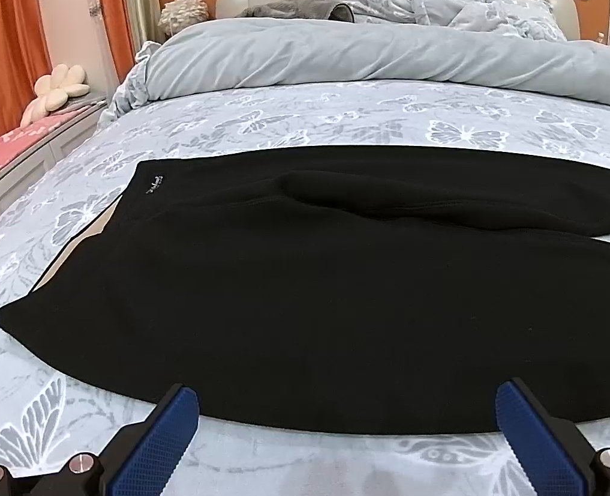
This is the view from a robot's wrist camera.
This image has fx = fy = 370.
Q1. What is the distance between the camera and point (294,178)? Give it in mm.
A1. Around 338 millimetres

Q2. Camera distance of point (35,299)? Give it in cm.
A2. Around 31.4 centimetres

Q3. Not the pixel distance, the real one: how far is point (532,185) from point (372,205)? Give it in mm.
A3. Around 196 millimetres

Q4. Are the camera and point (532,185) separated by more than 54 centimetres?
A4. No

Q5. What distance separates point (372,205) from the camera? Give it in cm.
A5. Around 31.5 centimetres

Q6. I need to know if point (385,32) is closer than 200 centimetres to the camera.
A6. Yes

